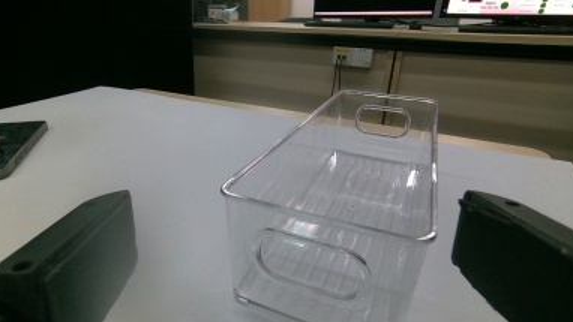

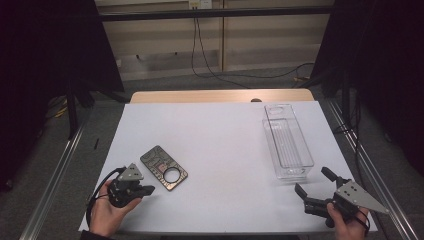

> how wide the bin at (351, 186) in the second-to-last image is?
about 9.7 cm
